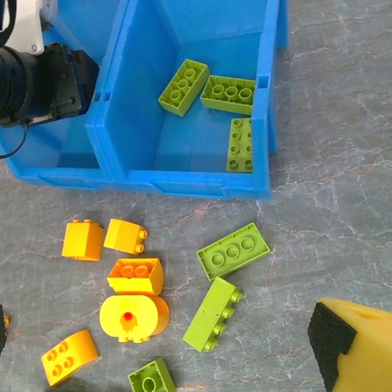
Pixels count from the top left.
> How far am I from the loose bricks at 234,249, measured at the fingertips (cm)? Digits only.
23.1
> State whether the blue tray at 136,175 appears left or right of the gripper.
left
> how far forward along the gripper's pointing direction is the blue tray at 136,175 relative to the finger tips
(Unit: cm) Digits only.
23.4
